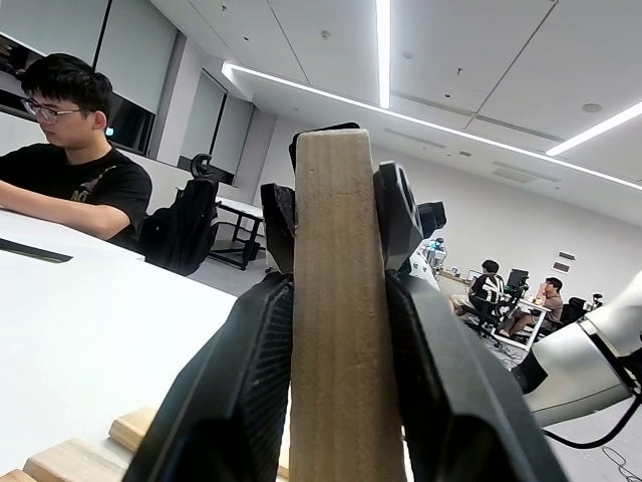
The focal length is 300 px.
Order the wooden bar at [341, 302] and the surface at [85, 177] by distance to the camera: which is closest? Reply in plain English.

the wooden bar at [341, 302]

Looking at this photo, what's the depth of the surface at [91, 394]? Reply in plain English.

31.5 centimeters or so.

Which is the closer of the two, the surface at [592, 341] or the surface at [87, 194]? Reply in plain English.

It's the surface at [592, 341].

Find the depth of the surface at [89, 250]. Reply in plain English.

Roughly 70.2 centimeters.

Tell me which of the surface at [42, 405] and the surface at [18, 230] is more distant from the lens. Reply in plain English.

The surface at [18, 230] is deeper.

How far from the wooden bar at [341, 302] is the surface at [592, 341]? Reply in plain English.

It's about 31.4 centimeters.

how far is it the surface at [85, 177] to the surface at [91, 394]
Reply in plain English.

Best guess: 93.5 centimeters.

